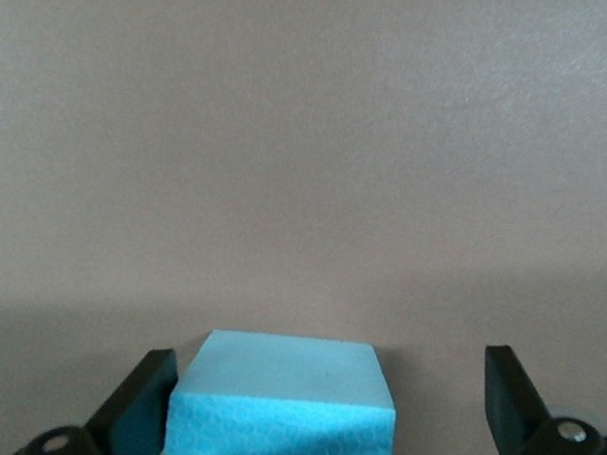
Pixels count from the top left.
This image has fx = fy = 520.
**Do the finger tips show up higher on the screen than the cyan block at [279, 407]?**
Yes.

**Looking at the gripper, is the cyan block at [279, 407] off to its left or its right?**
Left.

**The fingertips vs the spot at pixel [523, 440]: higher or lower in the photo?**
Higher.

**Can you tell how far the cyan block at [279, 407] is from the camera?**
14 centimetres.

